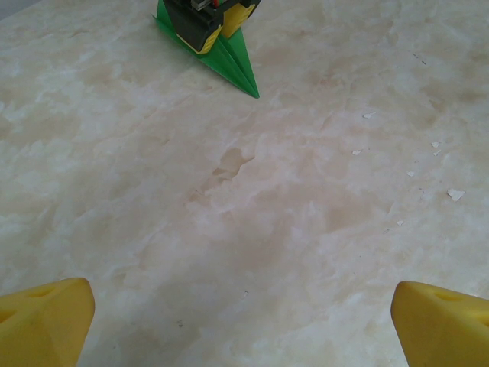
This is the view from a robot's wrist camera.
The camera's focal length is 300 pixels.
Please report the left/right offset of the paper located at column 234, row 57 from the gripper. (Unit: cm)
0.9 centimetres left.
Find how much the paper located at column 234, row 57 is above or below the end effector axis, per the wrist camera. (Unit: cm)
5.4 centimetres up.
Looking down the gripper's axis, how far ahead of the tips is the paper located at column 234, row 57? (Unit: cm)
29.9 centimetres.
